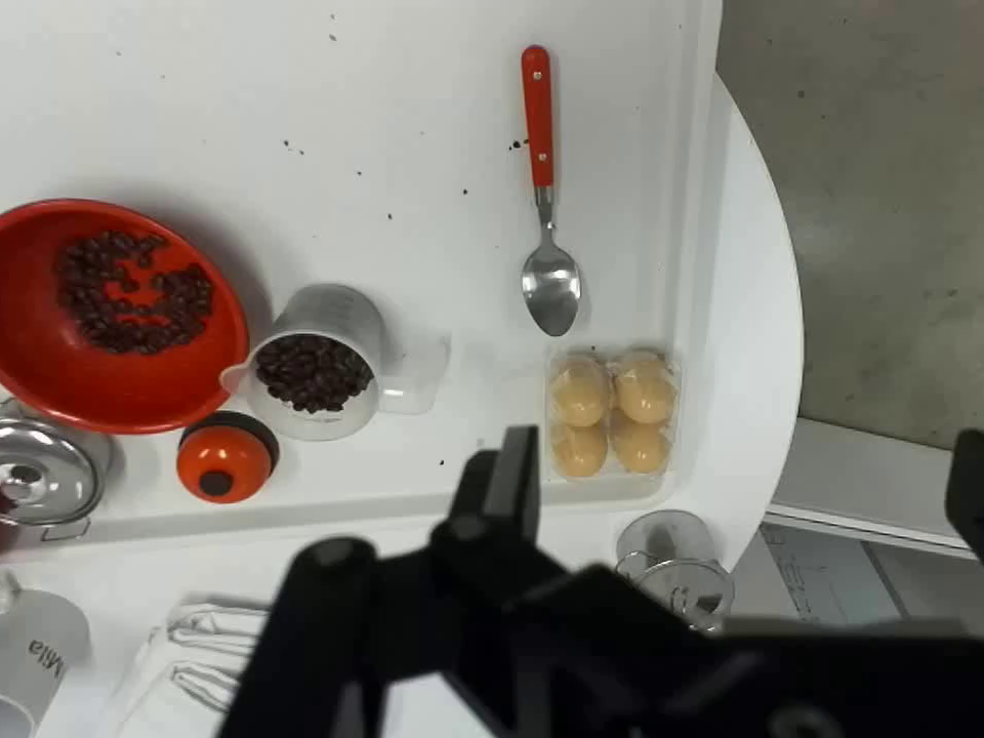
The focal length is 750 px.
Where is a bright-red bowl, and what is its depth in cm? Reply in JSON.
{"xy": [47, 378], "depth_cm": 48.3}
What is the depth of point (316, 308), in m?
0.49
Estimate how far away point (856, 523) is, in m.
1.24
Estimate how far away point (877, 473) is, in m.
1.48
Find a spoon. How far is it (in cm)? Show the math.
Pixel: (549, 277)
Edge pixels: (520, 61), (559, 336)
Span in pixels = √((559 - 520)² + (336 - 61)²) = 278 px
Actual span ≈ 18.9 cm
Depth = focal length × actual span / span in pixels = 750 × 18.9 / 278 = 51.0 cm
